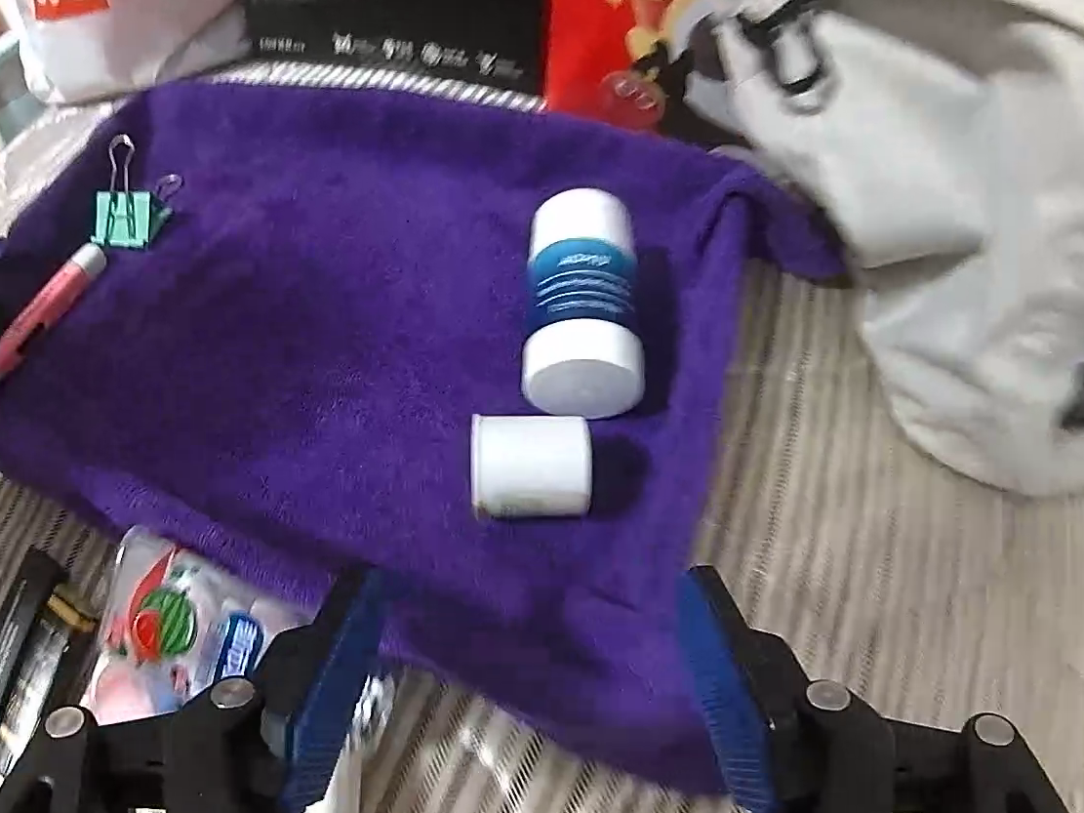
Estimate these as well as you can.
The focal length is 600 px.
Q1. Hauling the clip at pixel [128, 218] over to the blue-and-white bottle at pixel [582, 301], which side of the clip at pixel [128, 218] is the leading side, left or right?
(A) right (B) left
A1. (A) right

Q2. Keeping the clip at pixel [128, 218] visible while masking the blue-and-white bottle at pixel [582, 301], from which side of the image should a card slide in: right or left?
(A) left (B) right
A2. (B) right

